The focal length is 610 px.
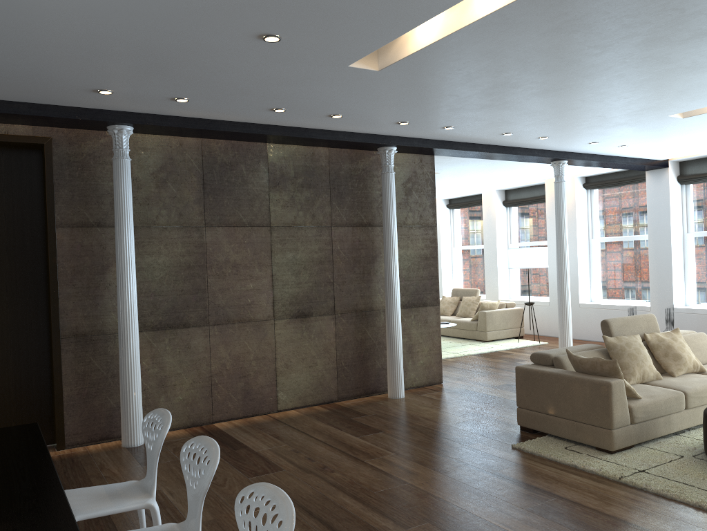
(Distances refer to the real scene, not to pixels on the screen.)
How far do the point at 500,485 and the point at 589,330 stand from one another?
24.8ft

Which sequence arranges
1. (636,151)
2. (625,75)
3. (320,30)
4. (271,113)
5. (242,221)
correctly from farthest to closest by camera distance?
(636,151)
(242,221)
(271,113)
(625,75)
(320,30)

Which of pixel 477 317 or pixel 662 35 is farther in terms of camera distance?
pixel 477 317

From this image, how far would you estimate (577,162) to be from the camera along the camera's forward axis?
883cm

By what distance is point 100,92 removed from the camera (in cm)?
480

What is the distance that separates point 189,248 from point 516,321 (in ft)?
24.2

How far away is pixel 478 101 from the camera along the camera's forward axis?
18.1 ft

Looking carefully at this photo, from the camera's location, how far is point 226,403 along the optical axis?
6.31 metres

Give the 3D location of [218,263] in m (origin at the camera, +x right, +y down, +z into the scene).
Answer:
(-1.39, -0.02, 6.28)

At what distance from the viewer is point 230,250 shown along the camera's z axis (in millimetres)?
6356

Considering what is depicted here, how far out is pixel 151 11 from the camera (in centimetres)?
334

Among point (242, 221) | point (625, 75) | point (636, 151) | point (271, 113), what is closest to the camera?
point (625, 75)

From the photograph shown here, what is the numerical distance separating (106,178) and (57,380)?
1.89m

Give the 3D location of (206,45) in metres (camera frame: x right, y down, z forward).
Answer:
(-0.93, -1.39, 3.88)

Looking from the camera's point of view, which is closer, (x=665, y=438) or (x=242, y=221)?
(x=665, y=438)

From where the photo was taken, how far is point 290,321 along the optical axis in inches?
264

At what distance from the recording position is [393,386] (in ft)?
23.2

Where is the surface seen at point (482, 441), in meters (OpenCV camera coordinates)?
(1.11, 1.52, 5.29)

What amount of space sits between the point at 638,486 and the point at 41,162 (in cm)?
560

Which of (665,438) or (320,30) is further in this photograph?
(665,438)

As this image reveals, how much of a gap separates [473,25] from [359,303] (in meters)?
3.98

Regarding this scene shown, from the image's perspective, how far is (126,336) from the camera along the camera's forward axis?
5.52 m

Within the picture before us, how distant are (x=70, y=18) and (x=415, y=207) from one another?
4.86m
